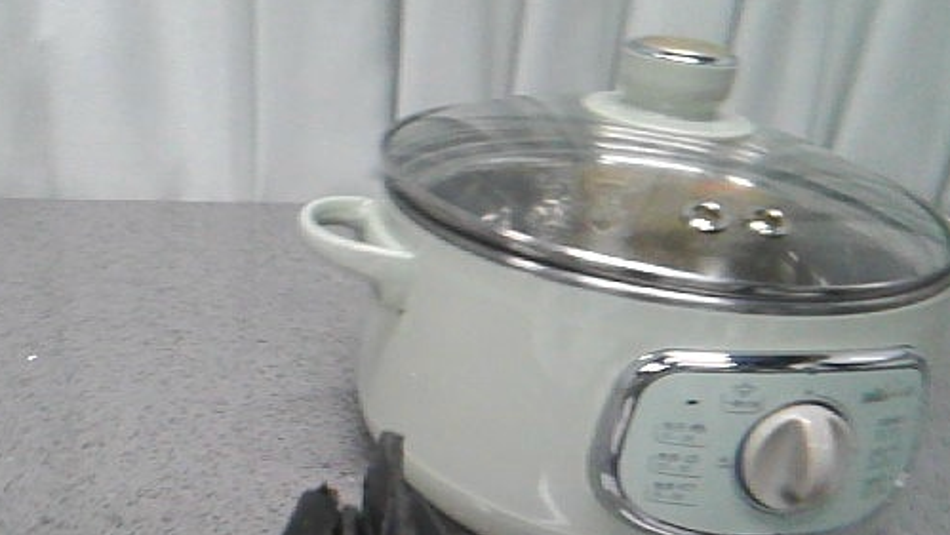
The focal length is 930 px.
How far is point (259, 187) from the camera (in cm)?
77.7
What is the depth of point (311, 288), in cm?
62.8
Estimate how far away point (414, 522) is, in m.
0.112
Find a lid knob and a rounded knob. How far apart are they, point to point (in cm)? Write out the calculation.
Lid knob: pixel (671, 75), depth ≈ 36.9 cm
Rounded knob: pixel (794, 459), depth ≈ 31.2 cm
Gap across the image ≈ 14.6 cm
Depth gap = 36.9 − 31.2 = 5.7 cm
Total distance = √(gap across the image² + depth gap²) = √(14.6² + 5.7²) = 15.7 cm
